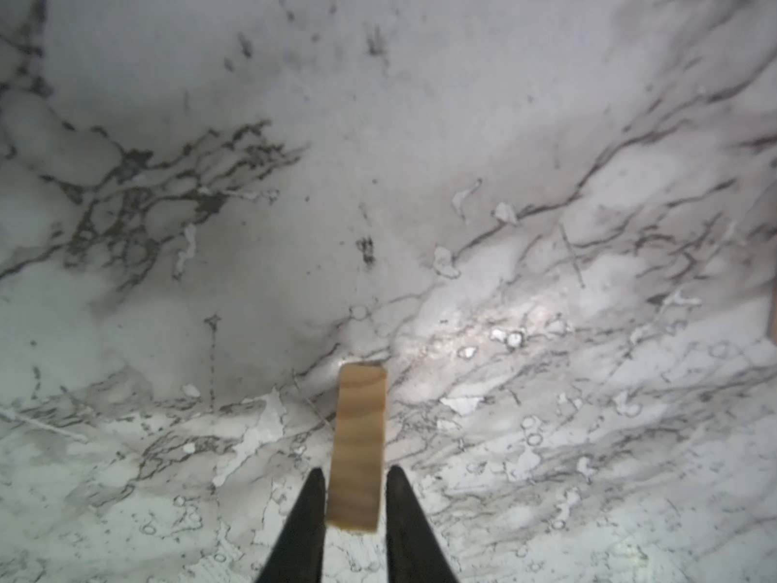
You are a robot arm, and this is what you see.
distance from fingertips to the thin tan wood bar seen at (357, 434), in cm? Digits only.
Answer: 1.6
